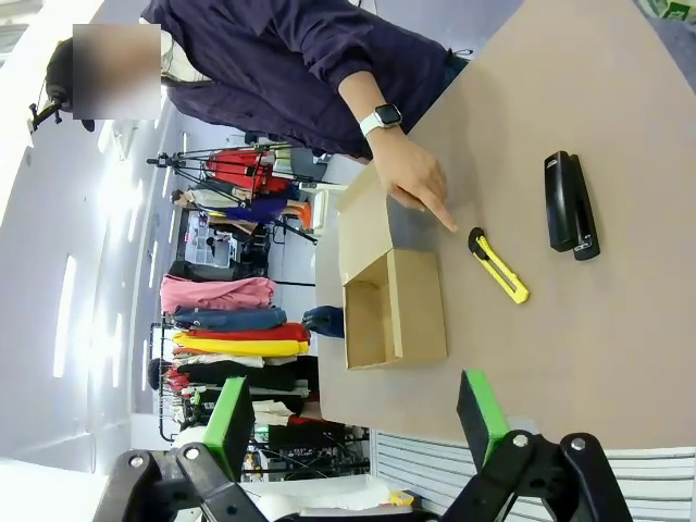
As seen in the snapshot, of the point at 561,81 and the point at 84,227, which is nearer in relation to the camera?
the point at 561,81

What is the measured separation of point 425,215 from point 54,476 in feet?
7.181

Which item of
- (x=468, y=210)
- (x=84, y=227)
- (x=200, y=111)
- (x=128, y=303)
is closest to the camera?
(x=468, y=210)

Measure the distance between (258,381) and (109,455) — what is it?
3.652 meters

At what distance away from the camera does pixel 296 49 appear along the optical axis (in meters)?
0.635

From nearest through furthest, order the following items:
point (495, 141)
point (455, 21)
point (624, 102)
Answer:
1. point (624, 102)
2. point (495, 141)
3. point (455, 21)

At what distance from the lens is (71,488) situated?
1351mm

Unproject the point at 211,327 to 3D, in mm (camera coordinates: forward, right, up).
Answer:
(2095, -765, -327)

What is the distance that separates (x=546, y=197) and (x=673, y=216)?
0.476 feet

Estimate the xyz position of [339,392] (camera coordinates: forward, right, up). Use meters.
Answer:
(1.055, -0.025, -0.340)

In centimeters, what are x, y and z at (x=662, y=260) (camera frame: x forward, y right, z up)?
(28.9, 29.7, 0.8)

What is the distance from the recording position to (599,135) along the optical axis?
36.0 cm

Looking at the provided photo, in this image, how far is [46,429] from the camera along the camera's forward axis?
2285mm

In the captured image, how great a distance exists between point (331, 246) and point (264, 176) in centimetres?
366.0

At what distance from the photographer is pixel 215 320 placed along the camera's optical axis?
6.915 feet

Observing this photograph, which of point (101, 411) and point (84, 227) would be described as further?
point (101, 411)

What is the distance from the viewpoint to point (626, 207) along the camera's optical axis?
0.331 m

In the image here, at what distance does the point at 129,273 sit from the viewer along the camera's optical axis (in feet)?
18.252

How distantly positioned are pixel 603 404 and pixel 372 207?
0.520 metres

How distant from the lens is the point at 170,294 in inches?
85.73

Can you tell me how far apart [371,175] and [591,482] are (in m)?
0.723

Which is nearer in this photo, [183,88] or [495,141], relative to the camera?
[495,141]

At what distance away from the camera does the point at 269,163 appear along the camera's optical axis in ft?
14.659
